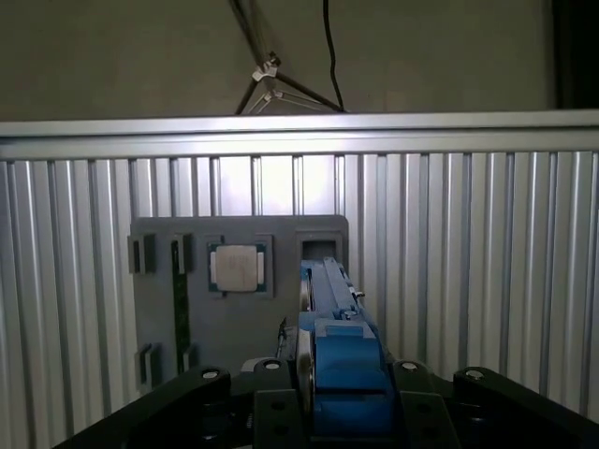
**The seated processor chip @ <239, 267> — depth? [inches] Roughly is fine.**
It's about 13 inches away.

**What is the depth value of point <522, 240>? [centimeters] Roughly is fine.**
It's about 35 centimeters away.

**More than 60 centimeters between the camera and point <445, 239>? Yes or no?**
no

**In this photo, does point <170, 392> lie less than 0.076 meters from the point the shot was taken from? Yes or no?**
no

